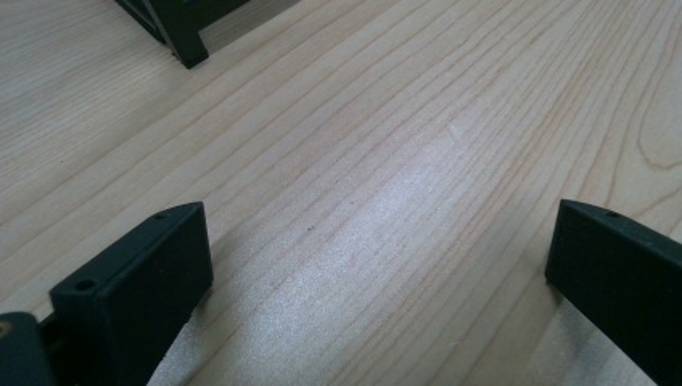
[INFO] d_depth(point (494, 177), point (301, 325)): 2.7 cm.
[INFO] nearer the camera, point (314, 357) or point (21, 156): Point (314, 357).
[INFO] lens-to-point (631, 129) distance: 16.7 cm.
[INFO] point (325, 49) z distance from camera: 19.7 cm.
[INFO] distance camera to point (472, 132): 16.8 cm.
